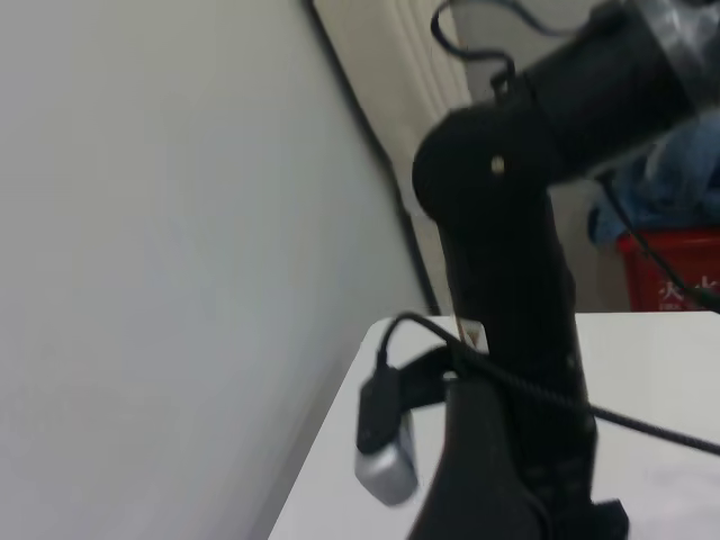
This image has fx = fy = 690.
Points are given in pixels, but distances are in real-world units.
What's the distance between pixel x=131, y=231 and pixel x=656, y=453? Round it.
54 cm
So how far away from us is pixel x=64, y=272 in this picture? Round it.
60 cm
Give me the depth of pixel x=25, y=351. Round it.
56 cm
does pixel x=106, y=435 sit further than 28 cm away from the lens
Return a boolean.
true
